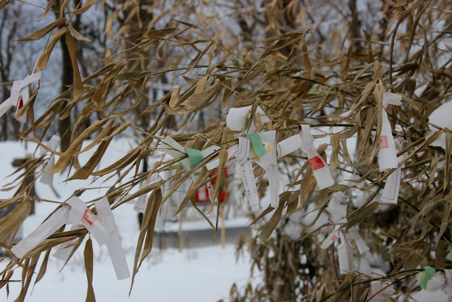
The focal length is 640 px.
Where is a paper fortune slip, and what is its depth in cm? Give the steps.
Location: (113, 239)
Opposite edges: (101, 199), (124, 278)
Size in the image = √((124 − 101)² + (278 − 199)²) = 82 px
Actual size ≈ 8.5 cm
Depth = focal length × actual size ÷ size in the image = 640 × 8.5 ÷ 82 = 66.3 cm
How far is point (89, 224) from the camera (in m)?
0.64
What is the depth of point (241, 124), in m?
0.69
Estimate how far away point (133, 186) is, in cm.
64.9
